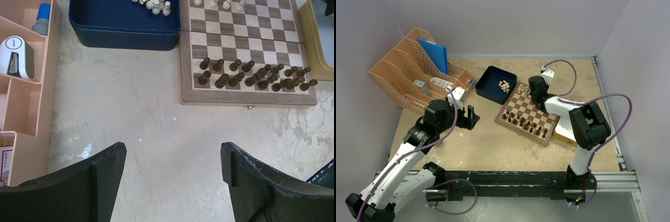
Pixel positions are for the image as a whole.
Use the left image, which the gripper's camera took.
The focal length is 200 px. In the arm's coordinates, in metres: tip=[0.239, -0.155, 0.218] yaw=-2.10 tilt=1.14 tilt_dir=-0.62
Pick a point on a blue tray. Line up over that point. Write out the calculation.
Blue tray: pixel (125, 32)
Where the gripper would land: (158, 162)
Error right in the picture ~ -0.066 m
Error up in the picture ~ 0.206 m
Picture right, in the arm's axes = (cos(yaw), sin(yaw)) = (cos(-2.10), sin(-2.10)) = (-0.505, -0.863)
Picture up, in the arm's axes = (-sin(yaw), cos(yaw)) = (0.863, -0.505)
Move = error right * picture right + error up * picture up = -0.066 * (-0.505, -0.863) + 0.206 * (0.863, -0.505) = (0.211, -0.047) m
Target = tip + move = (0.239, -0.155) + (0.211, -0.047) = (0.450, -0.202) m
Distance to move = sqrt(0.211**2 + (-0.047)**2) = 0.216 m
Lined up before moving (within 0.02 m)? 0.216 >= 0.02, so no
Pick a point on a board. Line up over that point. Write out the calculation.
Board: pixel (246, 98)
Where the gripper would land: (158, 162)
Error right in the picture ~ 0.162 m
Error up in the picture ~ 0.120 m
Picture right, in the arm's axes = (cos(yaw), sin(yaw)) = (cos(-2.10), sin(-2.10)) = (-0.505, -0.863)
Picture up, in the arm's axes = (-sin(yaw), cos(yaw)) = (0.863, -0.505)
Move = error right * picture right + error up * picture up = 0.162 * (-0.505, -0.863) + 0.120 * (0.863, -0.505) = (0.022, -0.200) m
Target = tip + move = (0.239, -0.155) + (0.022, -0.200) = (0.261, -0.355) m
Distance to move = sqrt(0.022**2 + (-0.200)**2) = 0.201 m
Lined up before moving (within 0.02 m)? 0.201 >= 0.02, so no
